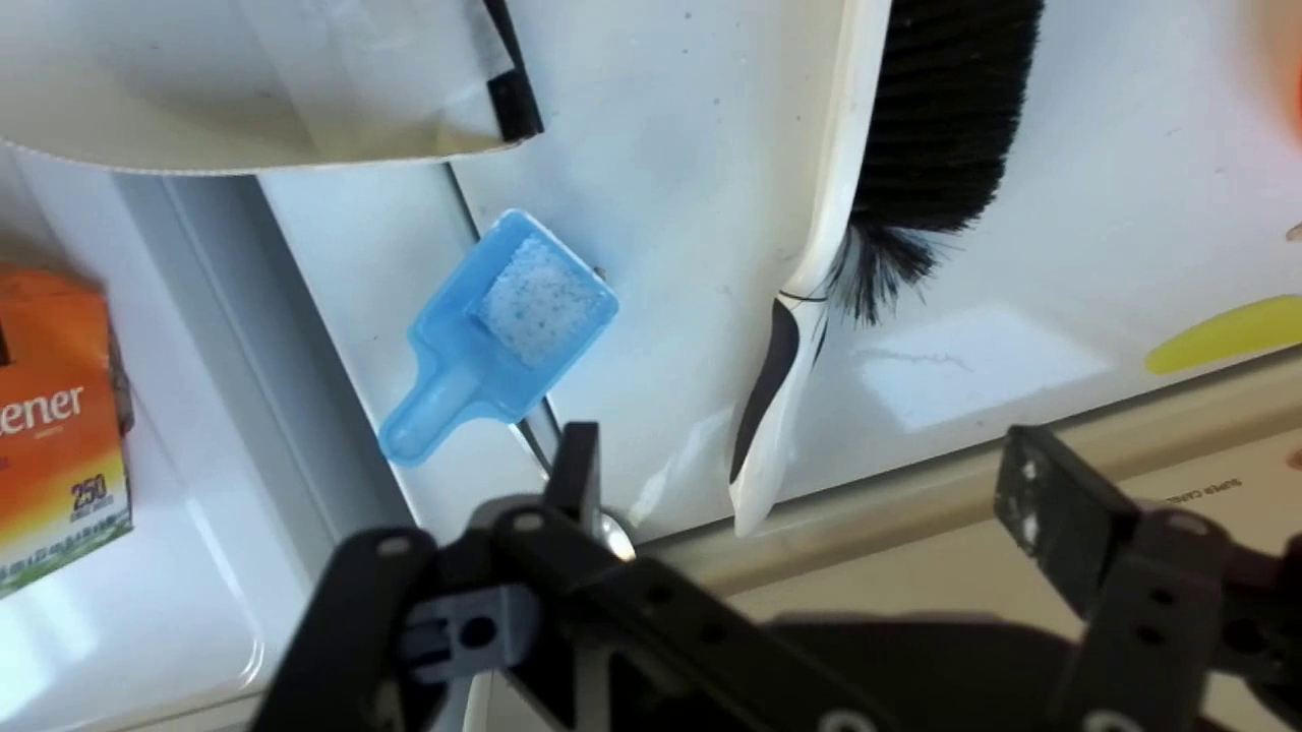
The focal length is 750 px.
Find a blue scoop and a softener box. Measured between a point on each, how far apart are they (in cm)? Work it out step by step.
Blue scoop: pixel (457, 356), depth ≈ 33.0 cm
Softener box: pixel (60, 437), depth ≈ 33.4 cm
Offset across the image ≈ 18.2 cm
Depth offset = 33.4 - 33.0 = 0.4 cm
Straight-line distance = √(offset across the image² + depth offset²) = √(18.2² + 0.4²) = 18.2 cm
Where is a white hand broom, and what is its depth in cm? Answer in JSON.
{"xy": [832, 207], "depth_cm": 31.5}
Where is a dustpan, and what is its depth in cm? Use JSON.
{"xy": [154, 92], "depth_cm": 32.5}
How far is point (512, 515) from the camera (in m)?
0.12
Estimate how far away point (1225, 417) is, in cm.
36.2
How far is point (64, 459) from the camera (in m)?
0.34
